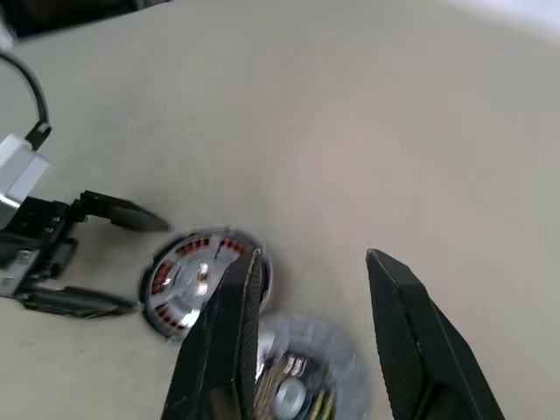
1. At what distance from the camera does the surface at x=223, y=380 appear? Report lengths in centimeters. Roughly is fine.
approximately 6 centimeters
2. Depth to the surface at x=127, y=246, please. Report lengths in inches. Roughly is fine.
approximately 11 inches
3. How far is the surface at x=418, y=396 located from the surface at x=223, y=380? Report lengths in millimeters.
approximately 37 millimeters
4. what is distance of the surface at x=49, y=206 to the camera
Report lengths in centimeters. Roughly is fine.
approximately 24 centimeters
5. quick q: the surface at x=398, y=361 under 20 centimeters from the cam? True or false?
true
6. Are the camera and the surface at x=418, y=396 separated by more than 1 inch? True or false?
true
